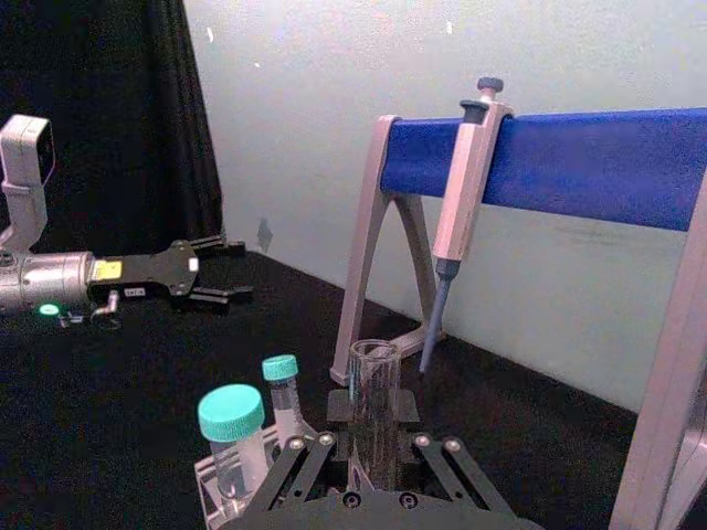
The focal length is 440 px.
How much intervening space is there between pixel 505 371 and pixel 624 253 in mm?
175

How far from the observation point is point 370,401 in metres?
0.141

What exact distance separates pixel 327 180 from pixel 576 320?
0.429m

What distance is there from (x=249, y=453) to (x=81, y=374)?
38.8cm

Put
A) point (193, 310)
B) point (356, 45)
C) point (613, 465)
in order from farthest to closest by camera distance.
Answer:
1. point (356, 45)
2. point (193, 310)
3. point (613, 465)

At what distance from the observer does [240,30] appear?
2.644 feet

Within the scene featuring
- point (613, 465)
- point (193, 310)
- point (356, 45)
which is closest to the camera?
point (613, 465)

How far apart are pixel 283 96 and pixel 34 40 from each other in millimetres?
525

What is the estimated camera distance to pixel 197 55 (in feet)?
3.189

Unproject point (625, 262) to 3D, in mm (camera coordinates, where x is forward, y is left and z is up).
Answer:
(387, -246, 3)

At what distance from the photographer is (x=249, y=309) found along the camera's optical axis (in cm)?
68.1

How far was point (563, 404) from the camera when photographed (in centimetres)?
42.0

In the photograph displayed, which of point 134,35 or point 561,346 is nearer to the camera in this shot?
point 561,346

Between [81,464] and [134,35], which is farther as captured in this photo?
[134,35]

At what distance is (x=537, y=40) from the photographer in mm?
399

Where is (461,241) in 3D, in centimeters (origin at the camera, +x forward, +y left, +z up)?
(33.2, -8.4, 1.8)

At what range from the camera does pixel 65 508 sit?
336mm

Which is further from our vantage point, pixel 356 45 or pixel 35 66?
pixel 35 66

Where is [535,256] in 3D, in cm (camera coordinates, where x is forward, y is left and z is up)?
(45.3, -19.3, 0.9)

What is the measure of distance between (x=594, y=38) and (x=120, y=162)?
3.098 feet

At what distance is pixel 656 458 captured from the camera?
0.246m

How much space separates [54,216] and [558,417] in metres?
0.999

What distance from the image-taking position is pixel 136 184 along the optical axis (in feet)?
3.276
